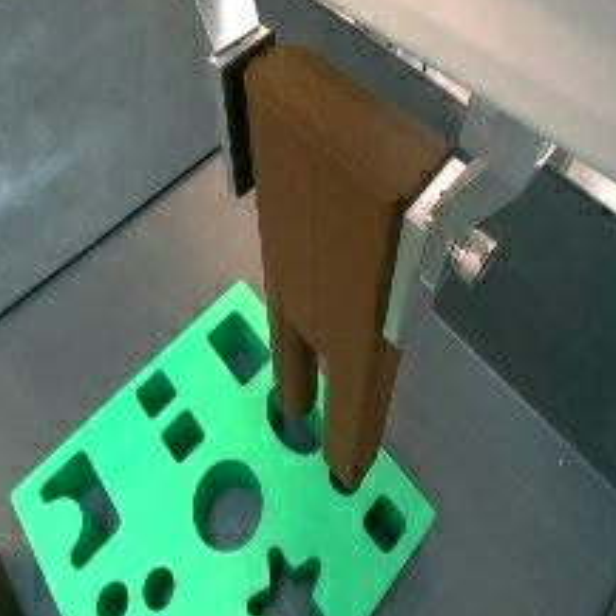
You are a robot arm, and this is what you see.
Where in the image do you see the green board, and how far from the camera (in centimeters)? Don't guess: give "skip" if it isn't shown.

(339, 523), 32.2 cm

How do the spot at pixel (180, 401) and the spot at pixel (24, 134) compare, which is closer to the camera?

The spot at pixel (180, 401).

